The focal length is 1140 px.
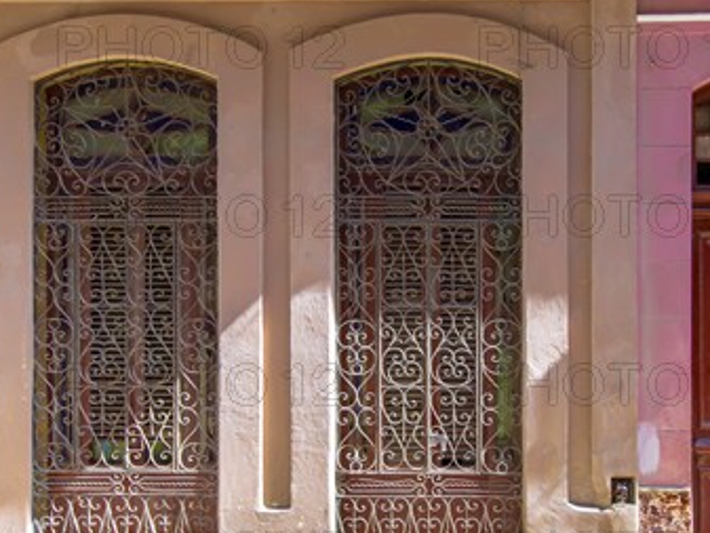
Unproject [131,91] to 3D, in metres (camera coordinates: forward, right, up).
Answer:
(6.96, -1.37, 1.08)

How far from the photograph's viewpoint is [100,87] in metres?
6.97

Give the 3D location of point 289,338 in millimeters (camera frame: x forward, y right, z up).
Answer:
(6846, -394, -430)

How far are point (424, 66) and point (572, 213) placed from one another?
4.10 ft

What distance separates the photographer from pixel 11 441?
675 centimetres

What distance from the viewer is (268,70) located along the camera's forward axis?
6.88 metres

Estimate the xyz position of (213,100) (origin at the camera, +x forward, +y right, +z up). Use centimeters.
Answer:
(697, -87, 102)

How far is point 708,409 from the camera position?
7.18m

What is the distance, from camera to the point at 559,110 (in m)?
6.85

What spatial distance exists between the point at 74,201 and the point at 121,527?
6.65ft

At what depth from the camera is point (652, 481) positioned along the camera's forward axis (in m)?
6.86

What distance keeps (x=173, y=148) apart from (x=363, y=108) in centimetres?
119

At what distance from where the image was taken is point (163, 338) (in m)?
6.93

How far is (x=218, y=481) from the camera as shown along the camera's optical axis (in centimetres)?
683

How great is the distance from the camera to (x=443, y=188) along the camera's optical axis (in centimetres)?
696

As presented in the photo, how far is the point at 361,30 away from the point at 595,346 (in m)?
2.32

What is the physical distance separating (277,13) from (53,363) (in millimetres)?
2533

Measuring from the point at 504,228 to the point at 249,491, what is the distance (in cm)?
220
